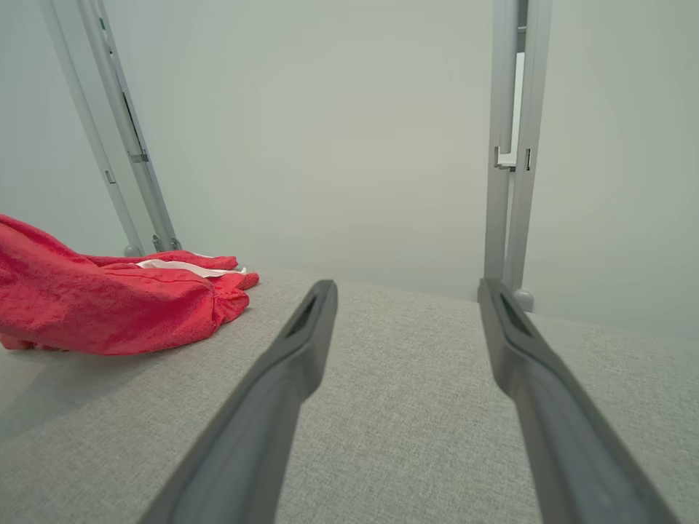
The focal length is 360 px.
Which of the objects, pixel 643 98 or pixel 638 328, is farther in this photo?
pixel 638 328

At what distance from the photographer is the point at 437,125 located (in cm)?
62.5

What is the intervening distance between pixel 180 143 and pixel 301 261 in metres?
0.46

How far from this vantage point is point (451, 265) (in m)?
0.72

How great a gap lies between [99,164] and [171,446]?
3.309 ft

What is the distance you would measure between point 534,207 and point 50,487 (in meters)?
0.66

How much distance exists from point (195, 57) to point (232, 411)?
3.288 feet

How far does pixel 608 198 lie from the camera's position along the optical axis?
0.51 metres

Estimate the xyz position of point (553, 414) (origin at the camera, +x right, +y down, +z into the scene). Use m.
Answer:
(0.039, 0.029, 0.064)

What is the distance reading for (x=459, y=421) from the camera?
255 mm

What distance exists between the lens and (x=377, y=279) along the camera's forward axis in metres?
0.84

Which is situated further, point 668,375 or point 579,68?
point 579,68

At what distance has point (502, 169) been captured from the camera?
23.32 inches

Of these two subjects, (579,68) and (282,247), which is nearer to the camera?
(579,68)

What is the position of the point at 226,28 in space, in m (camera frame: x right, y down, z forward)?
(-0.261, -0.501, 0.794)

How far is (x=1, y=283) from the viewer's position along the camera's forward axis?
30.9cm

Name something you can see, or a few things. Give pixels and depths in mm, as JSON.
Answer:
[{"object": "garment", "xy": [67, 299], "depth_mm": 324}]

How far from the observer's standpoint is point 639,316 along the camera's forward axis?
1.790 feet
